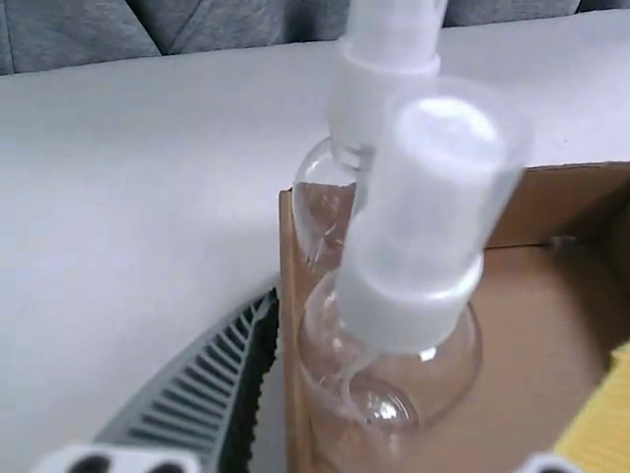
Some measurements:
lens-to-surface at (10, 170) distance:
277 millimeters.
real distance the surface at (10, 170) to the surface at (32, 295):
104 millimeters.
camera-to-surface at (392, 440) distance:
169 millimeters.
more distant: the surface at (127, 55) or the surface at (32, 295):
The surface at (127, 55).
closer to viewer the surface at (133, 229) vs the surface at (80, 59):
The surface at (133, 229).
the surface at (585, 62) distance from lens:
327 millimeters.
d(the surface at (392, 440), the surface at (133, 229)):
169 millimeters.
